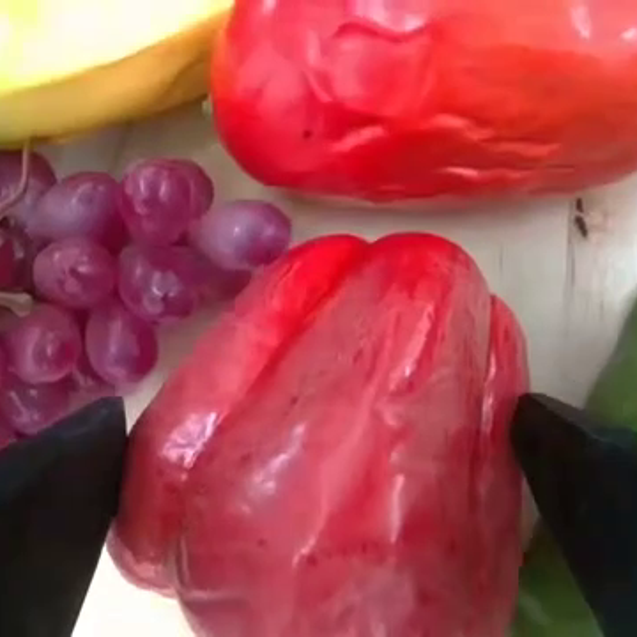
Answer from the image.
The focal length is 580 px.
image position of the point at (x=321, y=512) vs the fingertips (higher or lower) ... lower
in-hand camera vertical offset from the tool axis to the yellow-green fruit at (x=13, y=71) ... 6cm up
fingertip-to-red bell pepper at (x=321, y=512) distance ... 3cm
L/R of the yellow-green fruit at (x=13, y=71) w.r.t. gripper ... left
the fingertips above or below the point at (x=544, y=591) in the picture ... above
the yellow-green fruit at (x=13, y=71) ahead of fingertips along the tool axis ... 3cm
